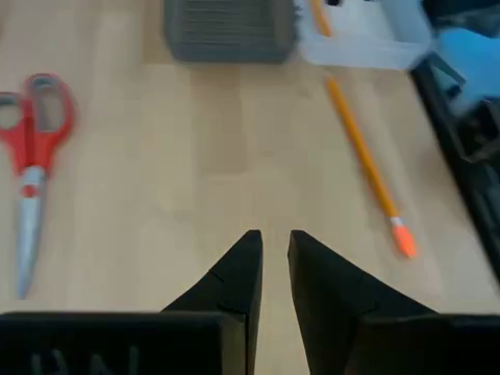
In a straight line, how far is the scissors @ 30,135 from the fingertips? 26.1cm
